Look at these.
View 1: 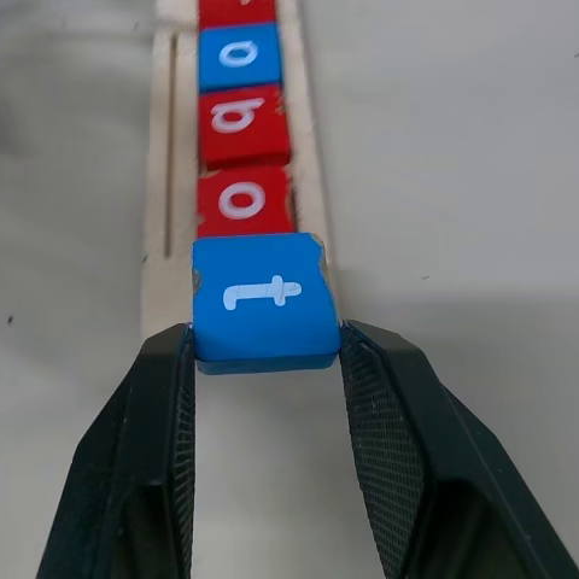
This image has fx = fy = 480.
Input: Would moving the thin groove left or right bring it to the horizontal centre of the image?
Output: right
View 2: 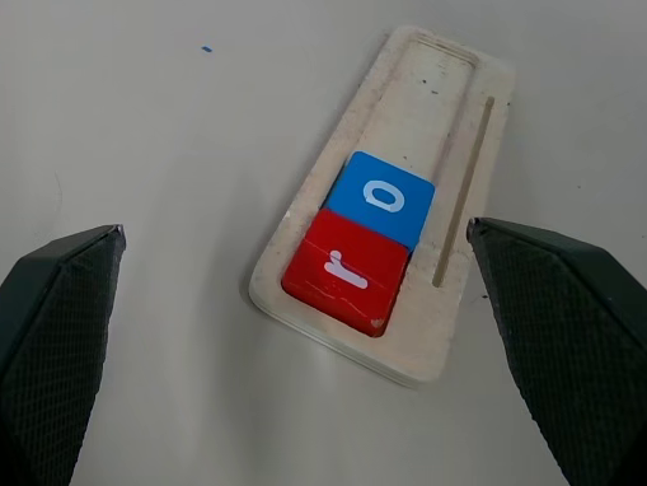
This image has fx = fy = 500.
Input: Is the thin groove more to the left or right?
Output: right
